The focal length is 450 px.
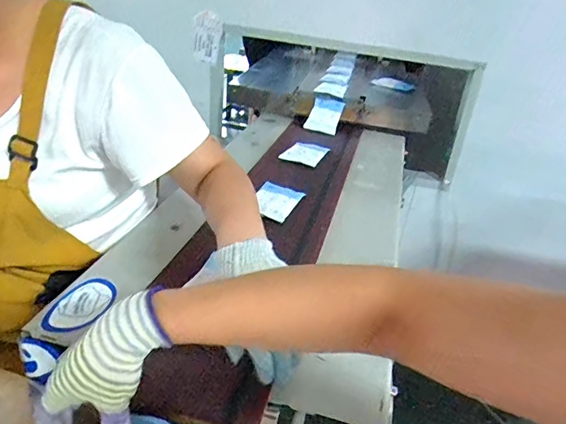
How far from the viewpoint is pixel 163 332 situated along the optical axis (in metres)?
0.35

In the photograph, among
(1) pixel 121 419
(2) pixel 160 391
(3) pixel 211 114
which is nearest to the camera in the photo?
(1) pixel 121 419

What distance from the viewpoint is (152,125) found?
0.59 meters

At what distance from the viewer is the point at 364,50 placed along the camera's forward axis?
4.346 feet

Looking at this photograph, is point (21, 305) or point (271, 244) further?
point (21, 305)

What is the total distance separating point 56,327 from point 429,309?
42.4 centimetres

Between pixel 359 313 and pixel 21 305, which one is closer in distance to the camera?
pixel 359 313

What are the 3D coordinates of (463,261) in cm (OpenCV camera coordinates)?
(61.5, 16.8, 154.7)

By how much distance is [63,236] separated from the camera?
25.74 inches

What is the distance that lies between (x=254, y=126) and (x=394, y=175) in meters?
0.48

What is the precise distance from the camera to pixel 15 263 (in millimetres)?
642

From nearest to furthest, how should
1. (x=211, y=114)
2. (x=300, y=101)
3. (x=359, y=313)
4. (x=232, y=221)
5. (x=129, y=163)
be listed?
1. (x=359, y=313)
2. (x=232, y=221)
3. (x=129, y=163)
4. (x=300, y=101)
5. (x=211, y=114)

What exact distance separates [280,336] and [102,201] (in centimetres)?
40.6

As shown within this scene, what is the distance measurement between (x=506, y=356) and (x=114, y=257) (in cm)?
62.4

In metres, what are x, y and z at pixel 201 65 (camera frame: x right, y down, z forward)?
(-0.240, -0.431, 1.331)

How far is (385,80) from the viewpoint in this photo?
148.2 cm

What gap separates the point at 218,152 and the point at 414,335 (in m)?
0.40

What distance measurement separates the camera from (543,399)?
27.7 centimetres

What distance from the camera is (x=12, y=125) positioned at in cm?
58.9

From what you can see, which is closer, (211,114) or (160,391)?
(160,391)

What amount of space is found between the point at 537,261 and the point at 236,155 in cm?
109.4

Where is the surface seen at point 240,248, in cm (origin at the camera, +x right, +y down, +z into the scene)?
(-4.6, 4.0, 48.8)

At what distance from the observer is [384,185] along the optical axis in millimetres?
1521
